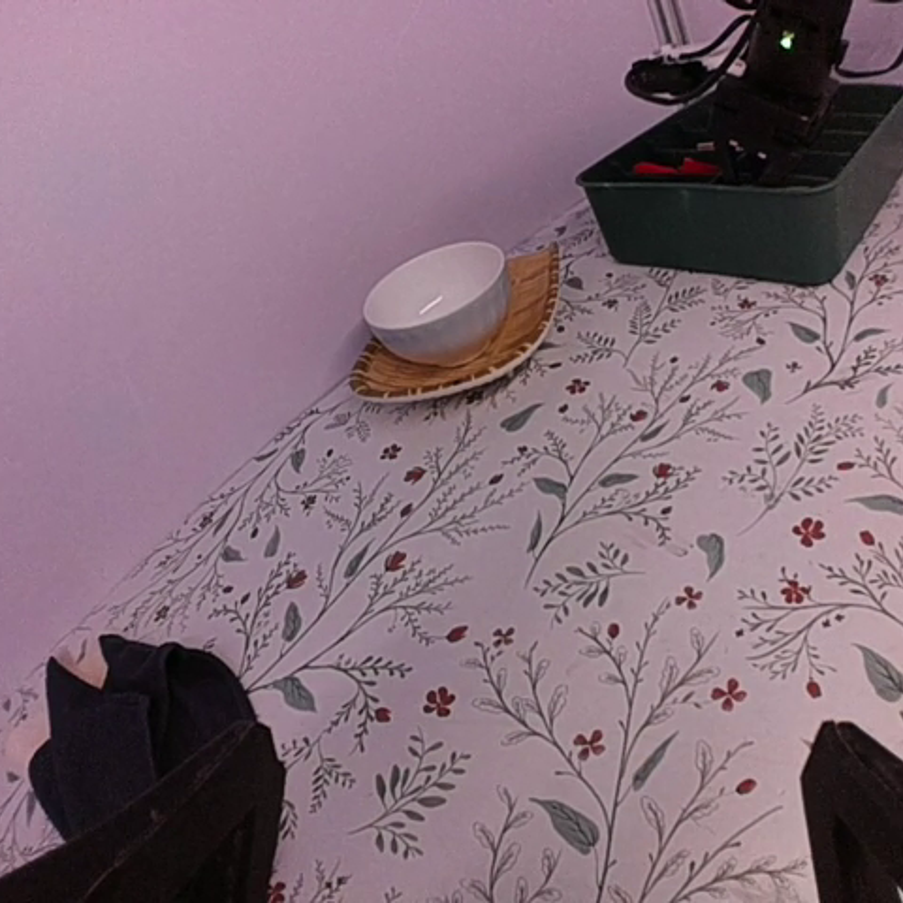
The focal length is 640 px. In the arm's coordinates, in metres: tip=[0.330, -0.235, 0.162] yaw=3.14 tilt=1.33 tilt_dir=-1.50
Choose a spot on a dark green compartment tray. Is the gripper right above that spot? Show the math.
Dark green compartment tray: at (794, 234)
Where the gripper would land: (671, 901)
Gap right in the image ≈ 0.155 m
Gap up in the image ≈ 0.372 m
Image right, in the arm's axes = (cos(yaw), sin(yaw)) = (cos(3.14), sin(3.14)) = (-1.000, 0.002)
Image up, in the arm's axes = (-sin(yaw), cos(yaw)) = (-0.002, -1.000)
Move = gap right × image right + gap up × image up = 0.155 × (-1.000, 0.002) + 0.372 × (-0.002, -1.000) = (-0.156, -0.372) m
Goal = tip + move = (0.330, -0.235) + (-0.156, -0.372) = (0.174, -0.607) m
Distance to move = √((-0.156)² + (-0.372)²) = 0.403 m
Lined up (within 0.02 m)? 0.403 ≥ 0.02, so no
